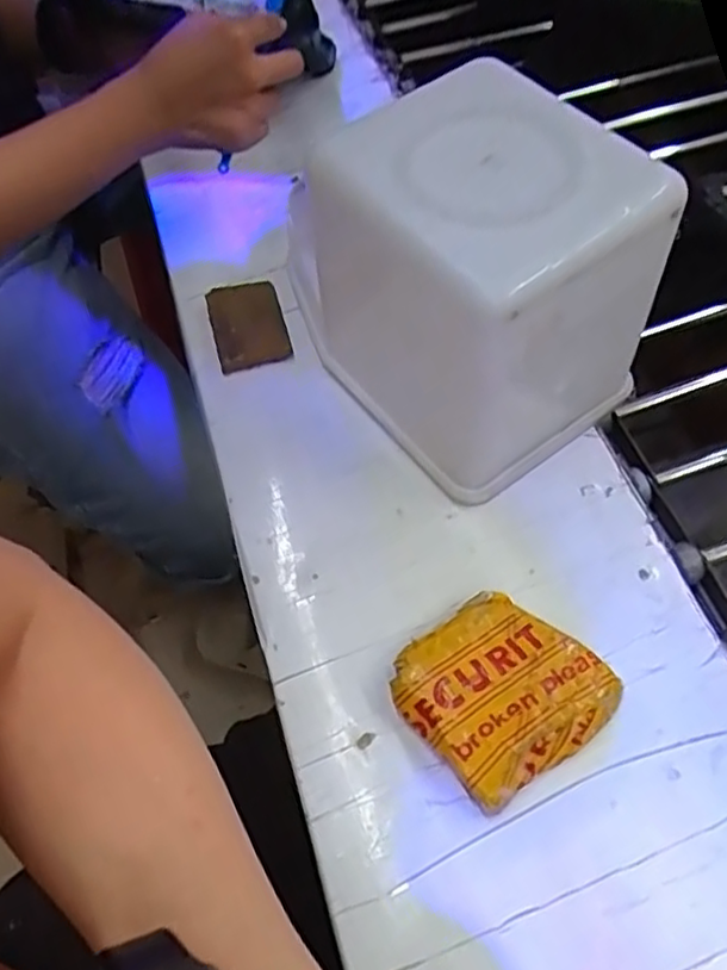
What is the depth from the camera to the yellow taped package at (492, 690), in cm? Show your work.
Edge pixels: (445, 621), (565, 760)
Real span across the line of sight: about 9.3 cm
Span in the image = sqrt((565 - 445)^2 + (760 - 621)^2) = 184 px
Focal length: about 770 px
Depth = focal length * real span / span in the image = 770 * 9.3 / 184 = 38.9 cm
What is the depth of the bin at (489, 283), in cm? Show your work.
Edge pixels: (351, 123), (621, 403)
Real span across the line of sight: about 22.1 cm
Span in the image = sqrt((621 - 351)^2 + (403 - 123)^2) = 389 px
Depth = focal length * real span / span in the image = 770 * 22.1 / 389 = 43.7 cm
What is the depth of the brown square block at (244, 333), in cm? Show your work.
Edge pixels: (238, 285), (259, 367)
Real span across the line of sight: about 5.9 cm
Span in the image = sqrt((259 - 238)^2 + (367 - 285)^2) = 85 px
Depth = focal length * real span / span in the image = 770 * 5.9 / 85 = 53.4 cm
